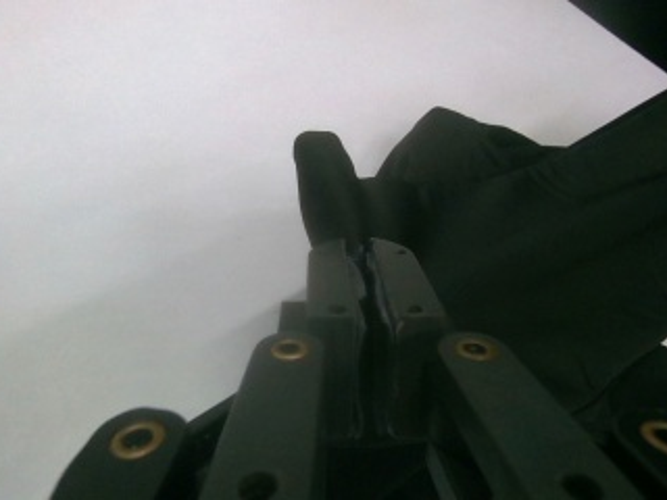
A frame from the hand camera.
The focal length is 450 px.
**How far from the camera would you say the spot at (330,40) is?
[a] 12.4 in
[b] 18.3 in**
[a] 12.4 in

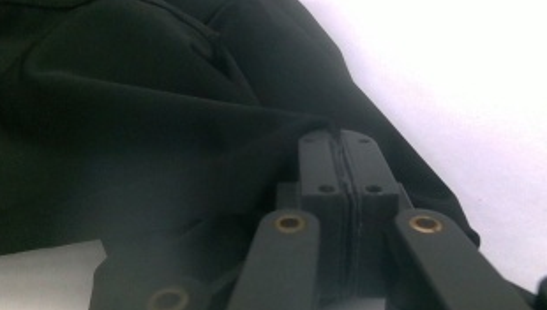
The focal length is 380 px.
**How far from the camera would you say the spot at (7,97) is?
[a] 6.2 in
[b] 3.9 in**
[a] 6.2 in

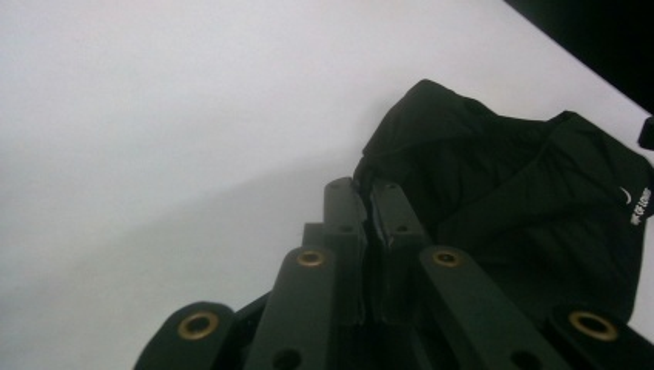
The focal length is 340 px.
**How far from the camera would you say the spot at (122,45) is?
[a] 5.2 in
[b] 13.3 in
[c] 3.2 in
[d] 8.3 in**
[d] 8.3 in

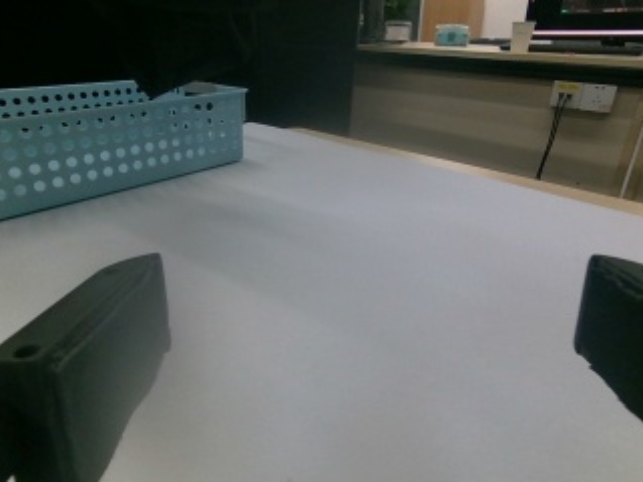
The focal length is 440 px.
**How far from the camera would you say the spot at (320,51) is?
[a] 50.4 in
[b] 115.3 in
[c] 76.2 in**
[a] 50.4 in

